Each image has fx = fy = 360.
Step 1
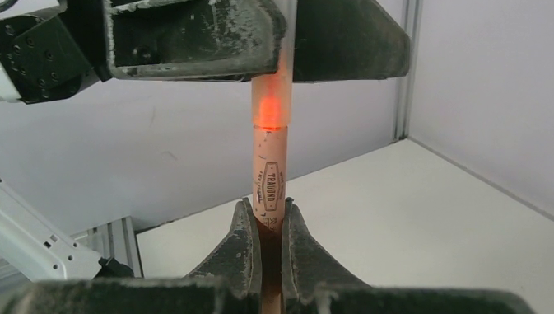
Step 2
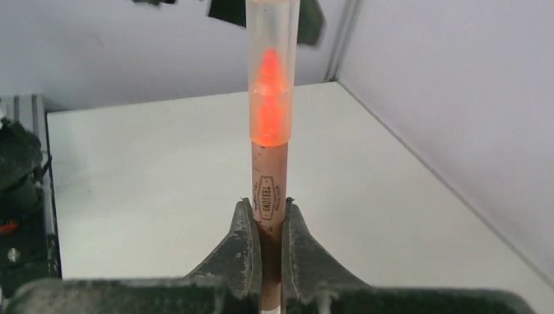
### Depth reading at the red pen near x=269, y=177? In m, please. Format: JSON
{"estimate_m": 0.113}

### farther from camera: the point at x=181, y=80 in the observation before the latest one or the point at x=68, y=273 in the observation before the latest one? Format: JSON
{"estimate": "point at x=68, y=273 in the observation before the latest one"}

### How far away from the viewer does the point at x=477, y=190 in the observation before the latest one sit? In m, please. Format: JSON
{"estimate_m": 0.734}

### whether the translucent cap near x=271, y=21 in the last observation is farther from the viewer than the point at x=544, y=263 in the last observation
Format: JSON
{"estimate": false}

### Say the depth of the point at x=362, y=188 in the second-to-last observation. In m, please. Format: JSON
{"estimate_m": 0.776}

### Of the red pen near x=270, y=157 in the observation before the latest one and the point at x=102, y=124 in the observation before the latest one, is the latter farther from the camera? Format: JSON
{"estimate": true}

